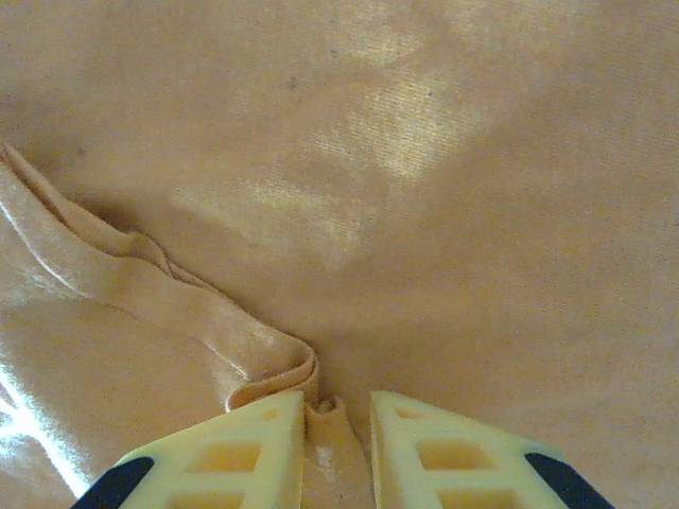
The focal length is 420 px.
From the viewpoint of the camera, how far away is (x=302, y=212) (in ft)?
0.283

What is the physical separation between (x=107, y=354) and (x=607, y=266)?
111 millimetres

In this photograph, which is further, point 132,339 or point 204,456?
point 132,339

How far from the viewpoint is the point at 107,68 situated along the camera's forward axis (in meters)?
0.085

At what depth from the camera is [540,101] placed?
74 millimetres

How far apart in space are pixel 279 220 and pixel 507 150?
0.047m

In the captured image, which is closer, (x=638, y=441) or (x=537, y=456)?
(x=537, y=456)

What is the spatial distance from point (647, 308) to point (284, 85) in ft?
0.272

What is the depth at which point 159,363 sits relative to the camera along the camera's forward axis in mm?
101

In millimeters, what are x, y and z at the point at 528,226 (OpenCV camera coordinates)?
(38, -6, 80)

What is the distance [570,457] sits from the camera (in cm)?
9.2

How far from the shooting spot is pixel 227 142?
8.5cm

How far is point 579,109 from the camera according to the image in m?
0.073

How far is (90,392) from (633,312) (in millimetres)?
121

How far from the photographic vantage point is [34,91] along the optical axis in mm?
89

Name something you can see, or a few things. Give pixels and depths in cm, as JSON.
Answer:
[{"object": "rolled hem", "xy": [159, 285], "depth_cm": 9.5}]

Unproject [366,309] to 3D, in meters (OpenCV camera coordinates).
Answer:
(0.007, 0.011, 0.090)
